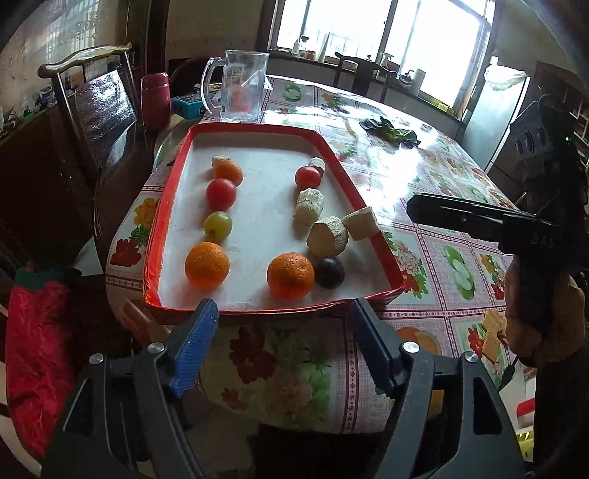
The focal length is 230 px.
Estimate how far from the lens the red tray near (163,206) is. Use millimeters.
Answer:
188 millimetres
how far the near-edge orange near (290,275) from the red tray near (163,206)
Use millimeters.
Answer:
132 millimetres
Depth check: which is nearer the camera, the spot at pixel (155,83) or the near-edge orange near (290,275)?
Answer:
the near-edge orange near (290,275)
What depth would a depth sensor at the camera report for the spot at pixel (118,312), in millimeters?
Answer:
175 millimetres
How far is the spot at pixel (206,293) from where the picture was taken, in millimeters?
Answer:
170 millimetres
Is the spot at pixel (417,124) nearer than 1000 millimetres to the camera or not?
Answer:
yes
